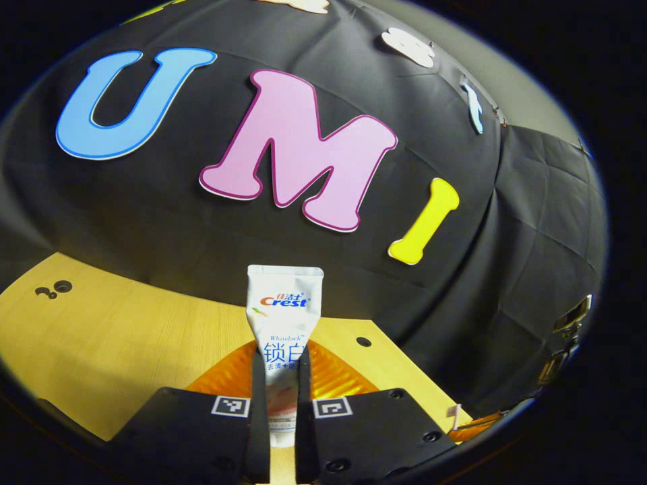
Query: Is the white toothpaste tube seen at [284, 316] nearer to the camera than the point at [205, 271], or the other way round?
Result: white toothpaste tube seen at [284, 316]
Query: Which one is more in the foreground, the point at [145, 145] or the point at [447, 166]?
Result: point at [145, 145]
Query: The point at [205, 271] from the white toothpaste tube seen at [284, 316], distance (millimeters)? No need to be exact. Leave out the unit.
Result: 402
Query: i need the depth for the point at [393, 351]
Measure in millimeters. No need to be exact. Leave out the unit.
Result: 580
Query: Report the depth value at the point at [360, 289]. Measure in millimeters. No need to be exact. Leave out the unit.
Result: 625
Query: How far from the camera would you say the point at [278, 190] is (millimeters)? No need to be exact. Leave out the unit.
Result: 400
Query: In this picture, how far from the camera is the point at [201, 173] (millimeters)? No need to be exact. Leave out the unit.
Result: 323
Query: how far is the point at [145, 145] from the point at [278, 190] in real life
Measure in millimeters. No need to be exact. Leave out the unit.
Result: 282
